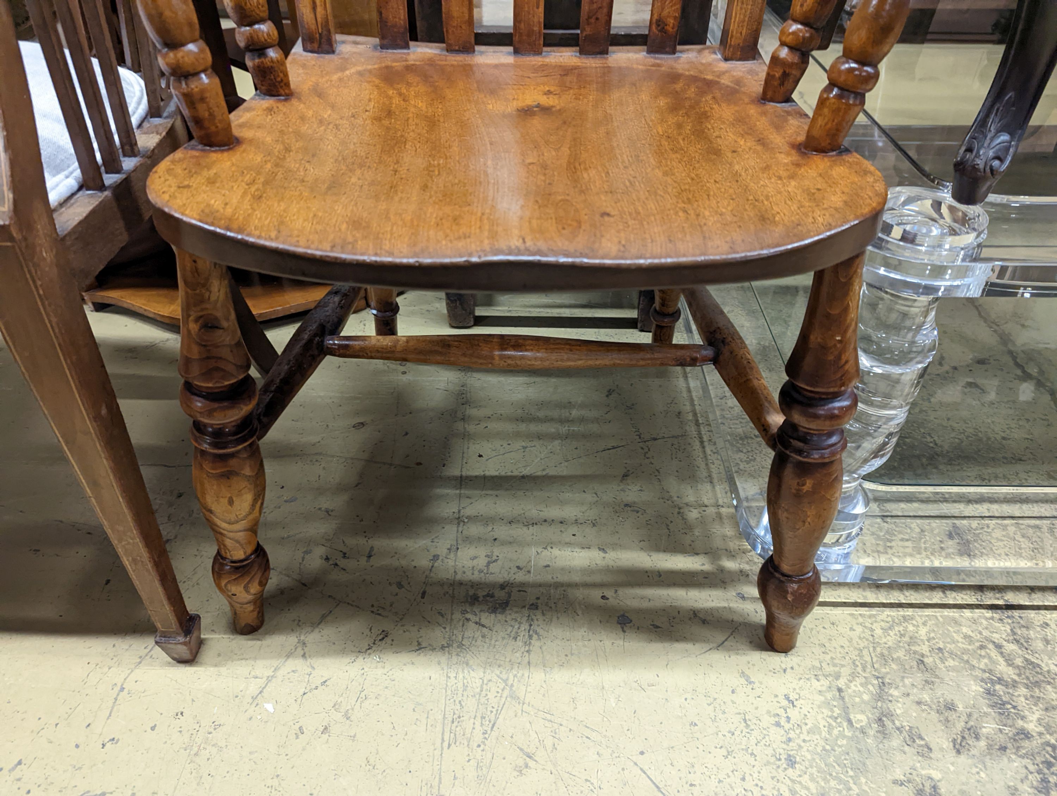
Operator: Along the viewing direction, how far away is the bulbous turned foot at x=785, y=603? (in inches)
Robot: Somewhere near 35.9 in.
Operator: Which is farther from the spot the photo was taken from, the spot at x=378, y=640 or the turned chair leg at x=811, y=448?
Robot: Farther: the spot at x=378, y=640
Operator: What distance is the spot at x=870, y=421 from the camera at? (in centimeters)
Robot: Close to 104.1 cm.
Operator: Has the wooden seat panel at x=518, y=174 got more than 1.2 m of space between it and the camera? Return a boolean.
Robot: False
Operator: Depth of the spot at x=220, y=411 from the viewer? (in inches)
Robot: Approximately 32.4 in.
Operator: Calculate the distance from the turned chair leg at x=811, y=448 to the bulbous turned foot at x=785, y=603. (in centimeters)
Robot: 16.0 cm or so.
